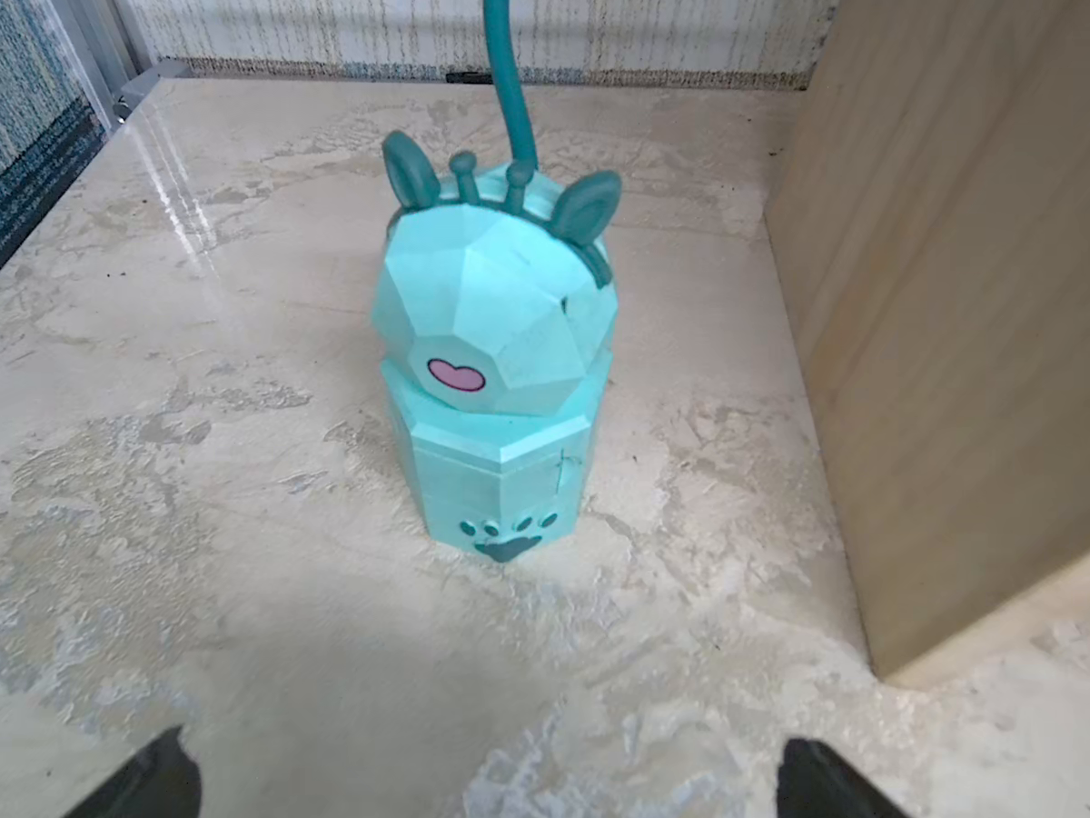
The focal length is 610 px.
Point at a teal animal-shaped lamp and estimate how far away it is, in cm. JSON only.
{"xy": [493, 315], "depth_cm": 12.6}
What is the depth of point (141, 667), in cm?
16.8
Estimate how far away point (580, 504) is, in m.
0.182
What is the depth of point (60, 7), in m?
0.362
